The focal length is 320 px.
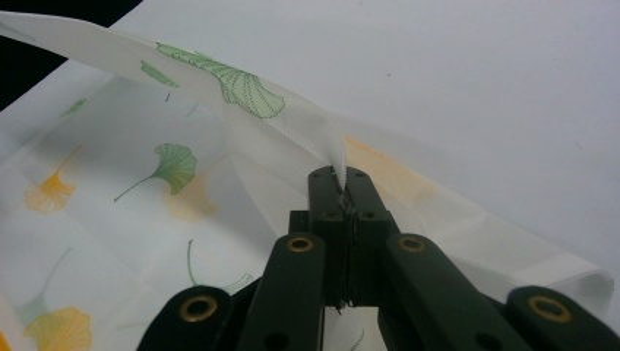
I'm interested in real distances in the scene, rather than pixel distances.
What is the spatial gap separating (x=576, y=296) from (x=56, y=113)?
1.329 feet

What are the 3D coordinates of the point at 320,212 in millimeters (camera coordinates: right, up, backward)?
(3, -10, -84)

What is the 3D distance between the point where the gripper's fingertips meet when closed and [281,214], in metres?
0.079

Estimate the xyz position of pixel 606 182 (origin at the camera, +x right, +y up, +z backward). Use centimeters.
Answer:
(14.4, -0.3, -15.4)

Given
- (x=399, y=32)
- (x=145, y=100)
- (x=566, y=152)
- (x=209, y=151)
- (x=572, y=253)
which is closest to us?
(x=572, y=253)

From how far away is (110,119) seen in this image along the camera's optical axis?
0.275 metres

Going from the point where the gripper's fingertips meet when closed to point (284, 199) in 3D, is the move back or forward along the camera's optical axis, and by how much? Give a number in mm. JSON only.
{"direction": "forward", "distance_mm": 76}

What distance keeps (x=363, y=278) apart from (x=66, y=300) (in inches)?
7.81

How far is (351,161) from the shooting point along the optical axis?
0.645ft

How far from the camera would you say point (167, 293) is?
6.90 inches

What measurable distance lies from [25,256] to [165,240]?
0.108 metres

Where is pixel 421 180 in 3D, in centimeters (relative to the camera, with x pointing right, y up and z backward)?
(6.3, -0.3, -17.7)

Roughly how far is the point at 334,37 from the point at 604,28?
18.3cm

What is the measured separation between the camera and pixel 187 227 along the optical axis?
0.642ft

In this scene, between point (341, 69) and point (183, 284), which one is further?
point (341, 69)

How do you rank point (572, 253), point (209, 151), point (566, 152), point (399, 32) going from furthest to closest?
1. point (399, 32)
2. point (209, 151)
3. point (566, 152)
4. point (572, 253)

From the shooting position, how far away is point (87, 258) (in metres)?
0.201

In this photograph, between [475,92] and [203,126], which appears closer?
[475,92]

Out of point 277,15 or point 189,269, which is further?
point 277,15

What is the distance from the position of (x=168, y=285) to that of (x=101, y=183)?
0.110 metres

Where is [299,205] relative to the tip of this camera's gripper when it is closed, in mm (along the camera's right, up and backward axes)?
(-15, -11, -72)

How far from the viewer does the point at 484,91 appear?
201mm

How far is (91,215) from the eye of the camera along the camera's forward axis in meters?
0.220

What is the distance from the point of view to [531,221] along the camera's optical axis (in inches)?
5.96

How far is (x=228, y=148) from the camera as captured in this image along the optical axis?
22.4 centimetres

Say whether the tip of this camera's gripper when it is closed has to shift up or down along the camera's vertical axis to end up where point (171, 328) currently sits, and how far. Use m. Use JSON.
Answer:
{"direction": "down", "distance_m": 0.018}

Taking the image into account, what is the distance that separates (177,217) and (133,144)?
0.297ft
